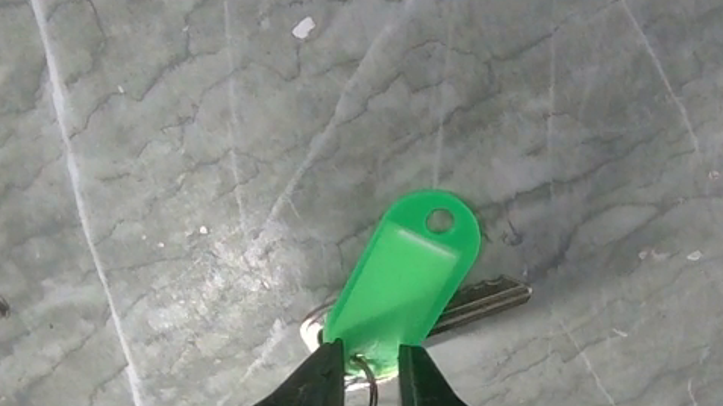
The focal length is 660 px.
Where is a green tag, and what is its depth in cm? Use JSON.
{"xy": [423, 246], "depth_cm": 13.6}
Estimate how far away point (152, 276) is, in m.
0.15
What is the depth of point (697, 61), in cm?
12.4
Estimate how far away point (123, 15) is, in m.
0.12
